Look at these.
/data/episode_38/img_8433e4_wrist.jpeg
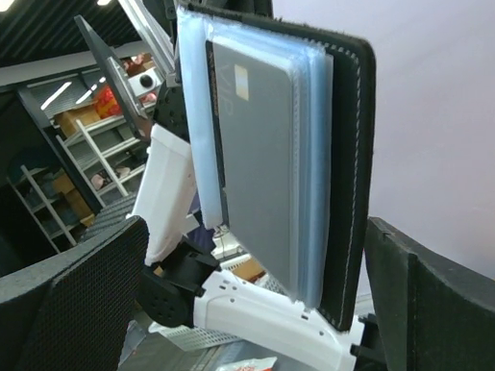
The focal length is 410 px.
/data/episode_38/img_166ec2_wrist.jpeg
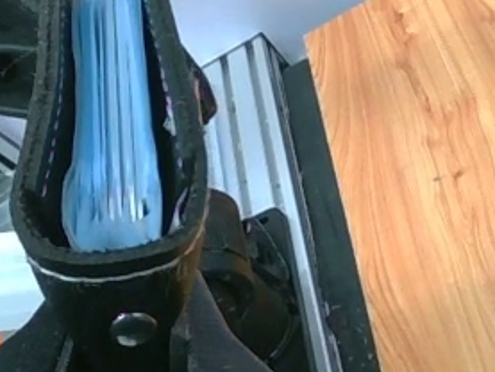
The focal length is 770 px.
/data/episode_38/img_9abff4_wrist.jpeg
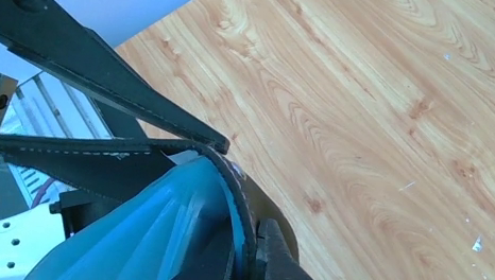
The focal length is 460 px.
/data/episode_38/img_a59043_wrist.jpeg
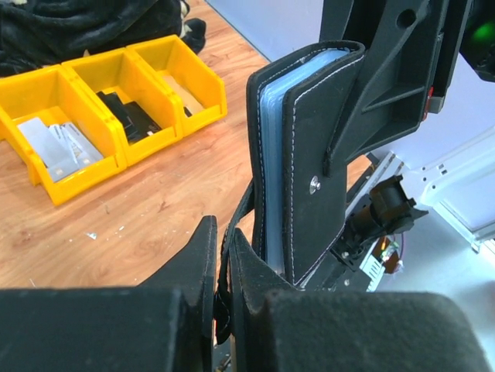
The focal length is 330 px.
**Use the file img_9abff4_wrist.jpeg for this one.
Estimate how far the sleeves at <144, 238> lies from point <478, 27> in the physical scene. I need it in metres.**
0.562m

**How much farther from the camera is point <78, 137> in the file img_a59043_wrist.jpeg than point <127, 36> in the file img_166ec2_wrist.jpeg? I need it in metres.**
0.399m

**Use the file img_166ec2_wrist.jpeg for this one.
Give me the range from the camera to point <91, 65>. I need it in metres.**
0.113m

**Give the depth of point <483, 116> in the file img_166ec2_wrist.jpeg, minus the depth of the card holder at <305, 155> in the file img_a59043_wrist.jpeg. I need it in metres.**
0.430m

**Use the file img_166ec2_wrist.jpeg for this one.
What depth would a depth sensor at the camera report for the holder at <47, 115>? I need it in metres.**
0.104m

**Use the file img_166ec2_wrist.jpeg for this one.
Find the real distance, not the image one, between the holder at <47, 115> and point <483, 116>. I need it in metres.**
0.505m

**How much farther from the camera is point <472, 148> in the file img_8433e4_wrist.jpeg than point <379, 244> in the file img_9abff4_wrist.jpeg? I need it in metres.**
0.131m

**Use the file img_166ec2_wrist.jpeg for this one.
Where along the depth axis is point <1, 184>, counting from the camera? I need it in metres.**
0.869m

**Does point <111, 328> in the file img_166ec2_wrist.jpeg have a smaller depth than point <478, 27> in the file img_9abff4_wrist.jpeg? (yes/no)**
Yes

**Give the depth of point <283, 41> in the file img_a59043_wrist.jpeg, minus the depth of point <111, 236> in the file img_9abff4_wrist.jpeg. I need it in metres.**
0.796m

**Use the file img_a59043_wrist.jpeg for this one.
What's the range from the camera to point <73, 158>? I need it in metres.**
0.487m

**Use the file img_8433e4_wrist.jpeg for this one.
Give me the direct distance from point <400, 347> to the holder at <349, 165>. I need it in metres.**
0.050m

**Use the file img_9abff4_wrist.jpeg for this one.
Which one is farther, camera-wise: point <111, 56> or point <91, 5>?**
Point <91, 5>

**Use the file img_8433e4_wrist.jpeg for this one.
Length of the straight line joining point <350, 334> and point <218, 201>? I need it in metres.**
0.326m

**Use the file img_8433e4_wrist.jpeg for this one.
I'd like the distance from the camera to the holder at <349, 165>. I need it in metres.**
0.112m

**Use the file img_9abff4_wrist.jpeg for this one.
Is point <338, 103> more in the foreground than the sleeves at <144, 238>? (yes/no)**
No

